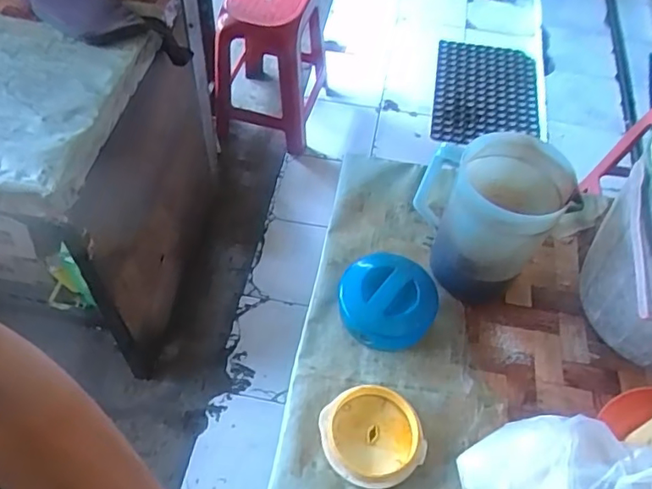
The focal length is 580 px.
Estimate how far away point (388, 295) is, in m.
0.751
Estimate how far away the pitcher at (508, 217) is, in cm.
76.1
